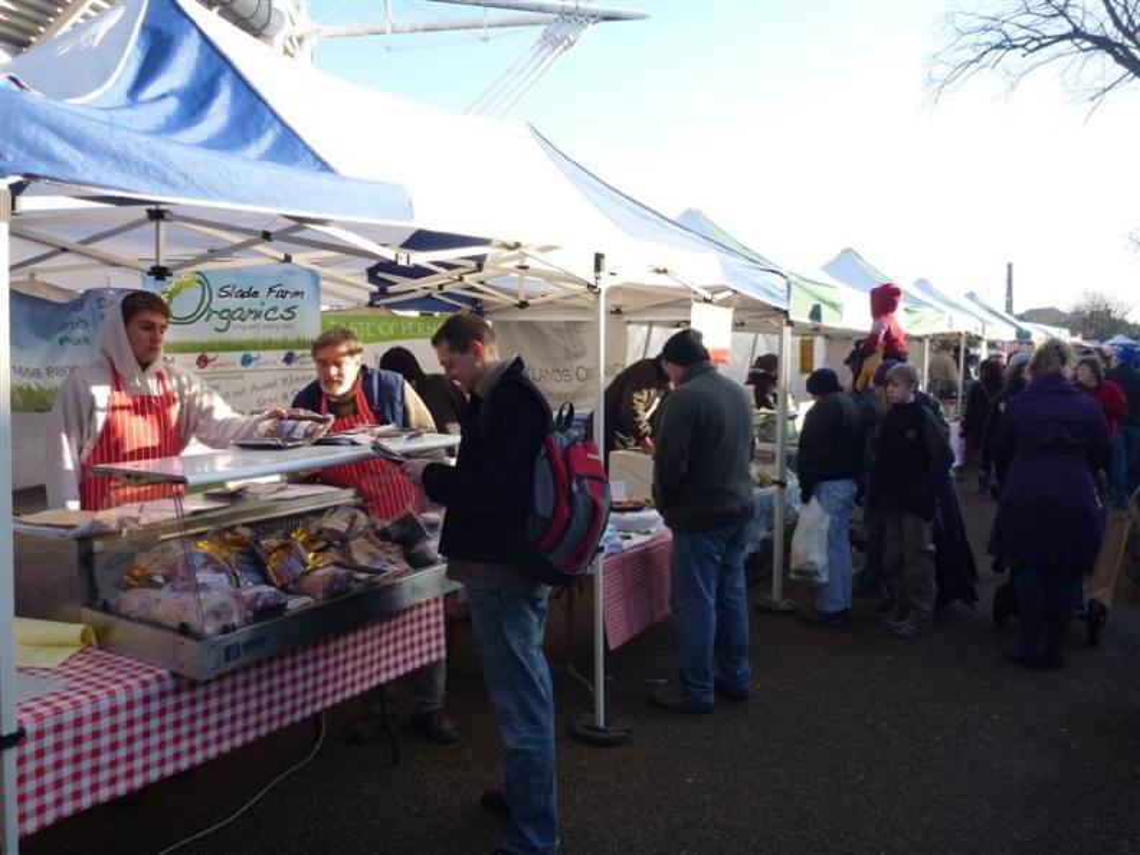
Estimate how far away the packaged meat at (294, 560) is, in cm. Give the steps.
Edge pixels: (263, 562), (317, 562)
Real size: about 17.7 cm
Size in the image = 317 - 263 = 54 px
Focal length: about 870 px
Distance from the camera = focal length * real size / size in the image = 870 * 17.7 / 54 = 285.2 cm
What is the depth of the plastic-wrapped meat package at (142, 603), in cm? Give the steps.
Edge pixels: (116, 601), (161, 600)
Real size: about 12.9 cm
Size in the image = sqrt((161 - 116)^2 + (601 - 600)^2) = 45 px
Distance from the camera = focal length * real size / size in the image = 870 * 12.9 / 45 = 249.4 cm
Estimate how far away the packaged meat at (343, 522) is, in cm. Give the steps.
Edge pixels: (318, 536), (363, 512)
Real size: about 19.2 cm
Size in the image = sqrt((363 - 318)^2 + (536 - 512)^2) = 51 px
Distance from the camera = focal length * real size / size in the image = 870 * 19.2 / 51 = 327.5 cm
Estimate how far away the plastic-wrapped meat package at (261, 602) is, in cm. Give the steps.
Edge pixels: (236, 599), (288, 599)
Real size: about 15.6 cm
Size in the image = 288 - 236 = 52 px
Distance from the camera = focal length * real size / size in the image = 870 * 15.6 / 52 = 261.0 cm
